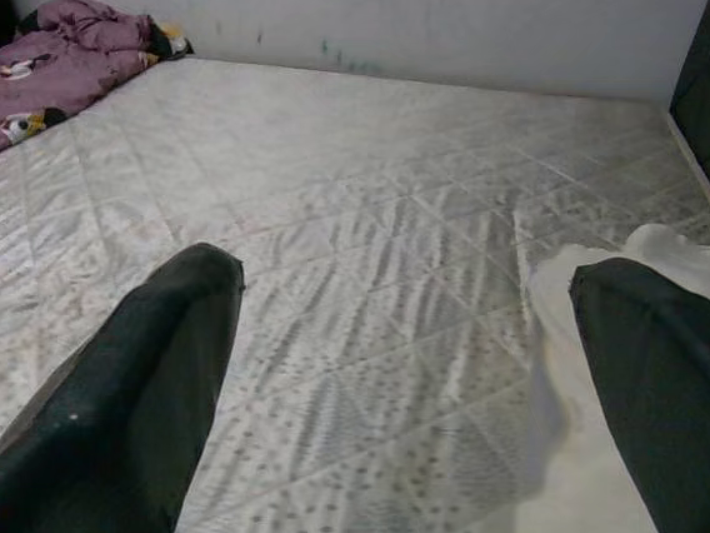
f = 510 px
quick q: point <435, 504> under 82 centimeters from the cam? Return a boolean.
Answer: true
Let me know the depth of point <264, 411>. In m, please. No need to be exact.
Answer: 0.53
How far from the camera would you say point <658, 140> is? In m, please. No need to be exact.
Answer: 0.98
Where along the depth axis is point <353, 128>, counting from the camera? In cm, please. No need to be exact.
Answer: 106
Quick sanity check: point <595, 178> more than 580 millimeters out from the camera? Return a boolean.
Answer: true
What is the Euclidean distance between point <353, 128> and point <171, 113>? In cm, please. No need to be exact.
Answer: 41
